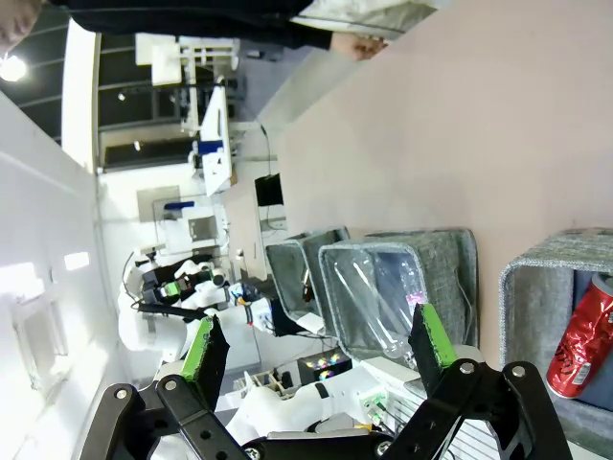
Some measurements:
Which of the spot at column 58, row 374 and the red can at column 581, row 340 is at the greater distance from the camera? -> The spot at column 58, row 374.
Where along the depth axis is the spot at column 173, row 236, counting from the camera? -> About 5.15 metres.
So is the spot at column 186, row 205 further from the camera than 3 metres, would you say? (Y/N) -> Y.
